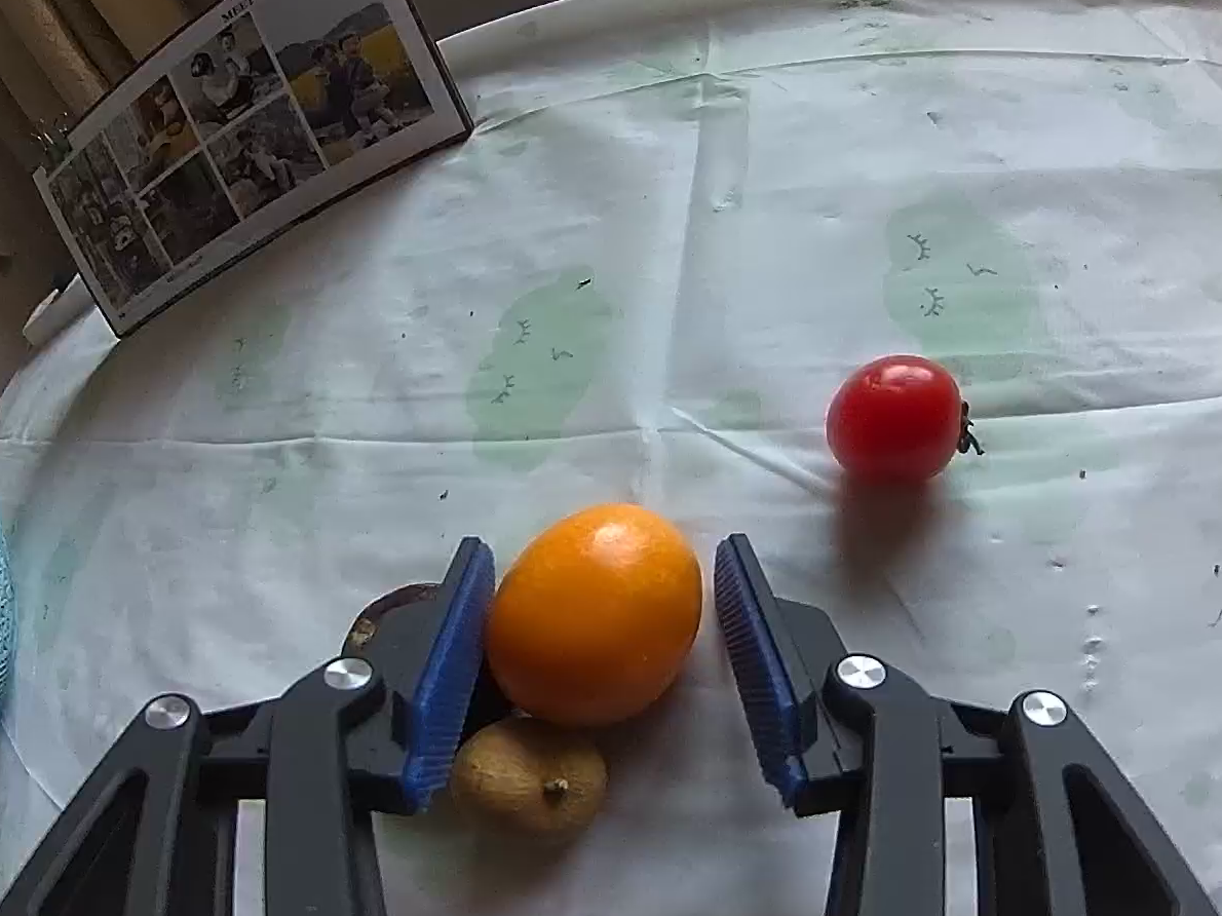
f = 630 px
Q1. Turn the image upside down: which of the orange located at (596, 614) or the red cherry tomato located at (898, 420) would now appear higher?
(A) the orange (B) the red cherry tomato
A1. A

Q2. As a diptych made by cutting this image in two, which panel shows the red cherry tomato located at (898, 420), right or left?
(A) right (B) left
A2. A

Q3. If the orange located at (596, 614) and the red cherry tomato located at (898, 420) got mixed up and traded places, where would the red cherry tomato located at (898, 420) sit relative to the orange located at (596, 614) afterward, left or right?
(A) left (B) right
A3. A

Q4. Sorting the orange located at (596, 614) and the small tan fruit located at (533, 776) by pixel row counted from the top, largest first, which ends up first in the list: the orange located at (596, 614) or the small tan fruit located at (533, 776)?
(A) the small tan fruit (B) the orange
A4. A

